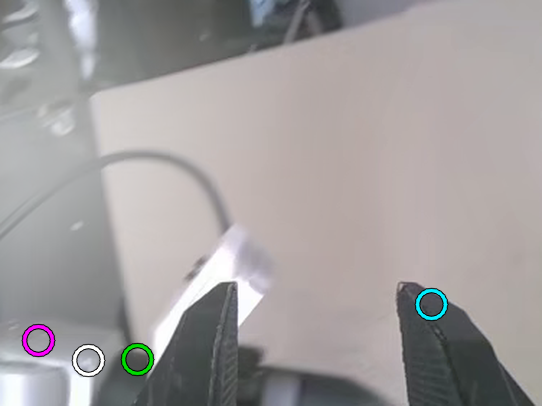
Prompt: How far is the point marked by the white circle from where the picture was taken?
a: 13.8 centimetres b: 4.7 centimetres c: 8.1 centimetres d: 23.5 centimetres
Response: d

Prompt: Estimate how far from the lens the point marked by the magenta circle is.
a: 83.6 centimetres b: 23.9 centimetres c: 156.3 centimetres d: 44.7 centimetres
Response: b

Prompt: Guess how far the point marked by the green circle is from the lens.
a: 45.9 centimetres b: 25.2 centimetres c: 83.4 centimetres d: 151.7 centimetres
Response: b

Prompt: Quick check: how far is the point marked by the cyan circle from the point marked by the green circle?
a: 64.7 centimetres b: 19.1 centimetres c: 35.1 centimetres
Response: b

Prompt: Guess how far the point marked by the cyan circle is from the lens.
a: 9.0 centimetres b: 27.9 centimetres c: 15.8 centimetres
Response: a

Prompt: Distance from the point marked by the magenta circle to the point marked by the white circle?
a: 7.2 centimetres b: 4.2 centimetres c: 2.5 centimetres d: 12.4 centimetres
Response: c

